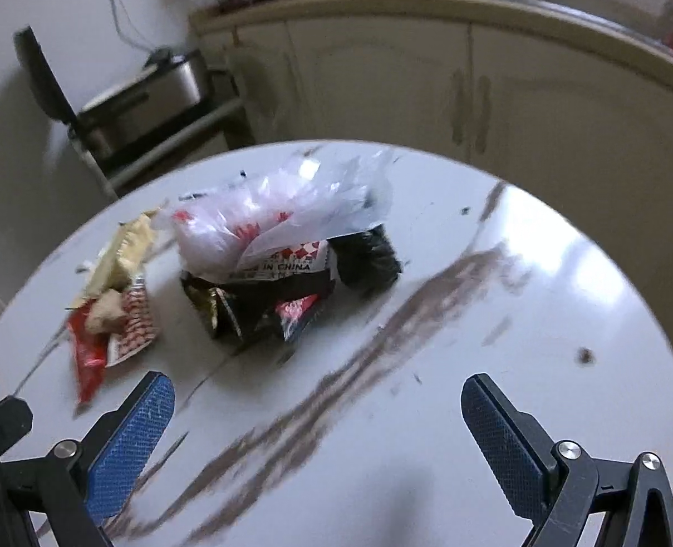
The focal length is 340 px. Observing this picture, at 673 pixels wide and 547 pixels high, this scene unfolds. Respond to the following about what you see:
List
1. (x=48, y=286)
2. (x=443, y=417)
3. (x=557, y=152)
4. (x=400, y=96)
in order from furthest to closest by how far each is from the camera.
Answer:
(x=400, y=96), (x=557, y=152), (x=48, y=286), (x=443, y=417)

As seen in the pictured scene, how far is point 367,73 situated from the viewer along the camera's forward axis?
54.9cm

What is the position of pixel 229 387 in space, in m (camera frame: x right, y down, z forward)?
(-0.051, 0.054, 0.151)

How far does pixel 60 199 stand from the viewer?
2.349ft

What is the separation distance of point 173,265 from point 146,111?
0.58m

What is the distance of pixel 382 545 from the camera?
0.319 ft

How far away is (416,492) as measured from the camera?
0.11 meters

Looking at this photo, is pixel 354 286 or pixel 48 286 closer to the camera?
pixel 354 286

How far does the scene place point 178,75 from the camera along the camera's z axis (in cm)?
59.8

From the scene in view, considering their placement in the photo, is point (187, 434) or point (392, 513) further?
point (187, 434)

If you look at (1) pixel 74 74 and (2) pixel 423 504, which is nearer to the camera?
(2) pixel 423 504

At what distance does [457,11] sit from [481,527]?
543mm

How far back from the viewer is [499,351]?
14.0 cm

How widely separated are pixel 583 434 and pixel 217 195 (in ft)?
0.69

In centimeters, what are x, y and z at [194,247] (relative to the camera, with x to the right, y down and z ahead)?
(-6.8, -1.2, 15.4)

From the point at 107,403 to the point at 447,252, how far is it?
209mm

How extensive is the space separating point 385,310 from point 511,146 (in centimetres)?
44.3

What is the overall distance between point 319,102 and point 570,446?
758 millimetres

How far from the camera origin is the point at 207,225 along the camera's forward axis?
156 millimetres

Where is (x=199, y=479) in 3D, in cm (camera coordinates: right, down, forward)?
(-5.9, 9.1, 12.2)

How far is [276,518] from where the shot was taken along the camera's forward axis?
0.359ft

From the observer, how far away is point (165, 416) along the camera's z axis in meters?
0.10

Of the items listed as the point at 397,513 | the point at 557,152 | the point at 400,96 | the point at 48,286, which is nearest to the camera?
the point at 397,513
